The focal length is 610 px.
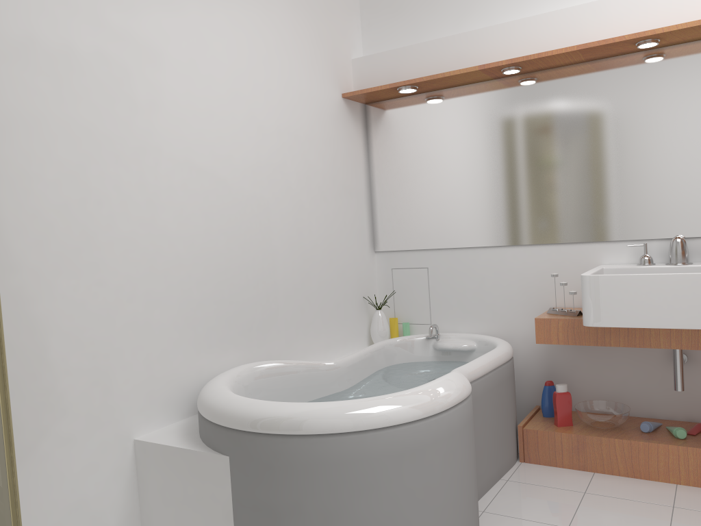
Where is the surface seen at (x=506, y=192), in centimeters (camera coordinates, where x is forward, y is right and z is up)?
(324, 83, 37)

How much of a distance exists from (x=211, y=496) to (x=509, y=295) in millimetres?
1944

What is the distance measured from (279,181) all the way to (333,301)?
29.2 inches

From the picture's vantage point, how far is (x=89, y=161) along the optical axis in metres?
2.03

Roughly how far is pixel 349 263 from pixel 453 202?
0.68m

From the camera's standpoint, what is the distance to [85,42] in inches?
80.1

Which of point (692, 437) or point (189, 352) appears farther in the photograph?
point (692, 437)

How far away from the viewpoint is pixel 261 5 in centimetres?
283

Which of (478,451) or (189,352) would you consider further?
(478,451)

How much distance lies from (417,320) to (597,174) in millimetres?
1274

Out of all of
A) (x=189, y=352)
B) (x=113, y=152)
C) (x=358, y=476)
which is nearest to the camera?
(x=358, y=476)

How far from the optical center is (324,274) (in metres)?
3.21

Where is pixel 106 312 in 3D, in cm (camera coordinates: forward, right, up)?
(207, -83, -17)

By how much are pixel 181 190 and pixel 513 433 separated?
6.21 ft

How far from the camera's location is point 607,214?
9.80 feet

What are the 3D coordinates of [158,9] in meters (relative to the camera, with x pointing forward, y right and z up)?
(2.30, -0.73, 0.96)

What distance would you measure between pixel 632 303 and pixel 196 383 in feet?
5.86

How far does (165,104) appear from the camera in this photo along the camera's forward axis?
2.32m

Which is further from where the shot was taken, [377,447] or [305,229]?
[305,229]

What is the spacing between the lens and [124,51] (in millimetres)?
2164

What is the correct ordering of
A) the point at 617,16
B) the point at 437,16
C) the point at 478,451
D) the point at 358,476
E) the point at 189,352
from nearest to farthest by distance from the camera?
1. the point at 358,476
2. the point at 189,352
3. the point at 478,451
4. the point at 617,16
5. the point at 437,16

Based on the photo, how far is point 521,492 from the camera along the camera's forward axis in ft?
8.62

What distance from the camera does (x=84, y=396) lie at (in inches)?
78.4
